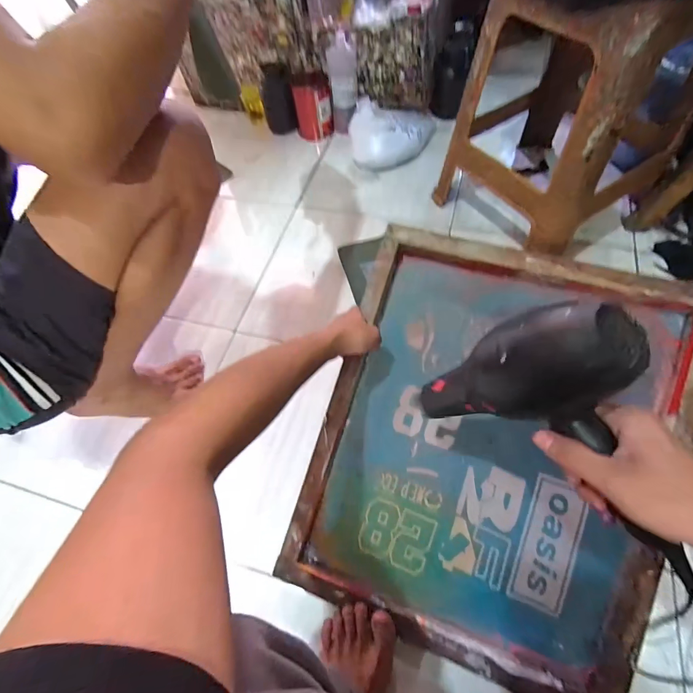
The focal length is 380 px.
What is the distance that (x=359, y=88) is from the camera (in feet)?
3.65

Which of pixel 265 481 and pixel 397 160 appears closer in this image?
pixel 265 481

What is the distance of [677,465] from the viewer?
0.26 meters

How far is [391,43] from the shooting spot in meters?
1.02

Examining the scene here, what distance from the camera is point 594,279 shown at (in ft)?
1.75

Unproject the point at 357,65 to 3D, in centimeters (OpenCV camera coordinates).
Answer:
(3.2, -78.4, 107.2)

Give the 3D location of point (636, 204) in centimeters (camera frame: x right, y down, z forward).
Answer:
(66.3, -32.4, 88.0)

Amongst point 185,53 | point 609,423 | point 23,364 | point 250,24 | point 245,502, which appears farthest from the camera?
point 185,53

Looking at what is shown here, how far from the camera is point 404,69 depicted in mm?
1054

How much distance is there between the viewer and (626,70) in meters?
0.54

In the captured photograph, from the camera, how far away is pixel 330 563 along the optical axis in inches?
22.53

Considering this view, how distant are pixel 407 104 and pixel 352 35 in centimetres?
22.0

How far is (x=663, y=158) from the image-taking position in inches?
30.88

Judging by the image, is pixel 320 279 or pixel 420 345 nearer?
pixel 420 345

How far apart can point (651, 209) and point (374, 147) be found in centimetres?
67.1

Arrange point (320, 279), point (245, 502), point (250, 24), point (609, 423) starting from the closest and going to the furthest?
1. point (609, 423)
2. point (245, 502)
3. point (320, 279)
4. point (250, 24)

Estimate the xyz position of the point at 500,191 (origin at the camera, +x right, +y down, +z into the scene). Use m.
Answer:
(0.313, -0.315, 0.781)

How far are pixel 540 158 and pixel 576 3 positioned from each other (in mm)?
543

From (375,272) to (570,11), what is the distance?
432 millimetres

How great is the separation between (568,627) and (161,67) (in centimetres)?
78.9

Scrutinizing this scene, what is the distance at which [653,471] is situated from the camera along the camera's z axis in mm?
262

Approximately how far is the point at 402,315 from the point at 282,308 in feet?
1.12

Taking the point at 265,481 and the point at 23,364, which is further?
the point at 265,481
